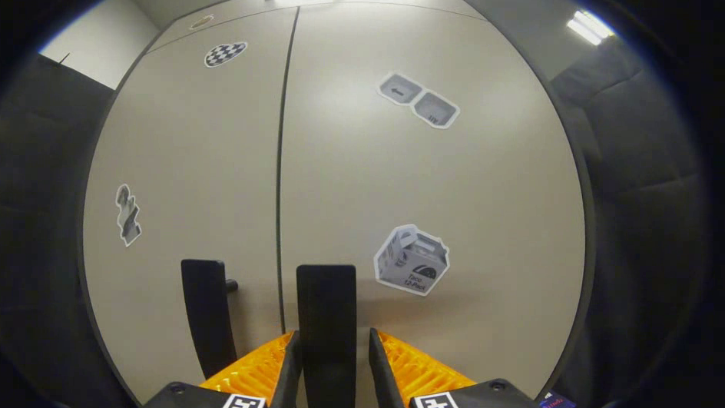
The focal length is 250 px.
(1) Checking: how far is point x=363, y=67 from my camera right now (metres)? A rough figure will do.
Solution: around 0.18 metres
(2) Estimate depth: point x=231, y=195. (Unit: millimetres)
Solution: around 152 millimetres
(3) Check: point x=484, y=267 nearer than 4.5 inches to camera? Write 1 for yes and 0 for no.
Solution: 0
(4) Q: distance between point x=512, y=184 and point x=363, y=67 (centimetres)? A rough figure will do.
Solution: around 16 centimetres
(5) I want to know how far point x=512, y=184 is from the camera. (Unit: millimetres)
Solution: around 163 millimetres
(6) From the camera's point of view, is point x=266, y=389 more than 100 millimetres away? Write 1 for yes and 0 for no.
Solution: 0
